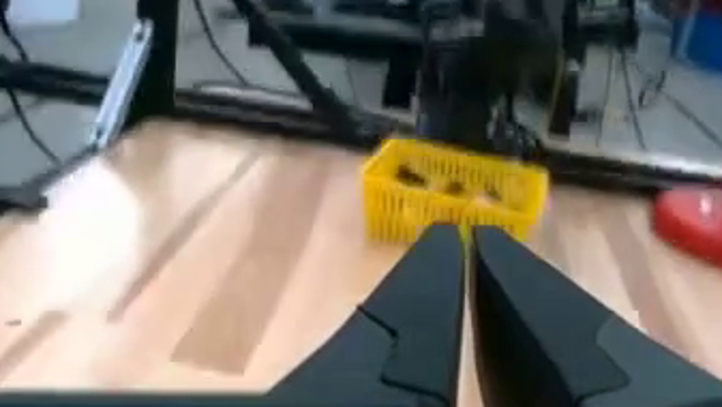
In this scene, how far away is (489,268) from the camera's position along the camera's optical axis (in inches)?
3.46

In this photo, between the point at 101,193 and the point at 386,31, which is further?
the point at 386,31

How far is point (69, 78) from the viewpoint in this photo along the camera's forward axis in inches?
32.53

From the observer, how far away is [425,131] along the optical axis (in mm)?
795

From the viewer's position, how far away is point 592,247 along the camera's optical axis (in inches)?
25.02

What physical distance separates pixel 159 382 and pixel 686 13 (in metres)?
5.070

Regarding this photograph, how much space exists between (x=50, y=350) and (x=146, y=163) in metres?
0.294

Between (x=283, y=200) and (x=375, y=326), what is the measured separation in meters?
0.579

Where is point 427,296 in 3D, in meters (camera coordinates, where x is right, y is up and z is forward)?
(0.008, -0.010, 0.079)

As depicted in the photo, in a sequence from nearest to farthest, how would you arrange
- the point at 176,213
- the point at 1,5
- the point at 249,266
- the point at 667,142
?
1. the point at 249,266
2. the point at 176,213
3. the point at 1,5
4. the point at 667,142

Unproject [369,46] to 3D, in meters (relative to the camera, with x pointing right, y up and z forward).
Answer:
(0.016, 0.274, 1.183)

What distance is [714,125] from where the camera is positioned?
4.166 m

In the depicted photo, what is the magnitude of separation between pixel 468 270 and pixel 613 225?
25.07 inches

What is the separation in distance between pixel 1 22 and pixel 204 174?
1.242ft

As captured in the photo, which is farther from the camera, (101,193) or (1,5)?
(1,5)

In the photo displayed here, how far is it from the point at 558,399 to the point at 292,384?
24 millimetres

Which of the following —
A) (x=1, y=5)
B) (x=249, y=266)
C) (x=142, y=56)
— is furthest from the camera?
(x=1, y=5)

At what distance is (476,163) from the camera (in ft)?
2.145

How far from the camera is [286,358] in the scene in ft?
1.435

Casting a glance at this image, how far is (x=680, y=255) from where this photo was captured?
0.639 m

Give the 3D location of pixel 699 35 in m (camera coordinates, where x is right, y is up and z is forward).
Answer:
(2.391, 1.183, 4.657)

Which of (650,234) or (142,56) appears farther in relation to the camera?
(142,56)

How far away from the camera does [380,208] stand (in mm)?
592
